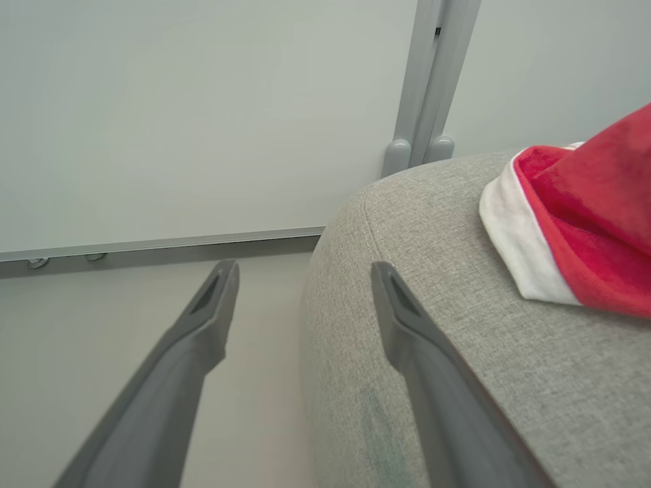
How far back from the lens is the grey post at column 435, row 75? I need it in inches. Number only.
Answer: 18.5
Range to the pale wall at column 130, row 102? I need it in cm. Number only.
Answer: 40.5
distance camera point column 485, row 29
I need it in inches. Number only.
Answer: 17.3
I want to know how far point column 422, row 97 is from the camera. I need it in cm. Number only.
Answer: 48.6
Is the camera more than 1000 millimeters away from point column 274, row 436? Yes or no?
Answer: no
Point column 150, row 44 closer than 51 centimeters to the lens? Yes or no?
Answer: yes
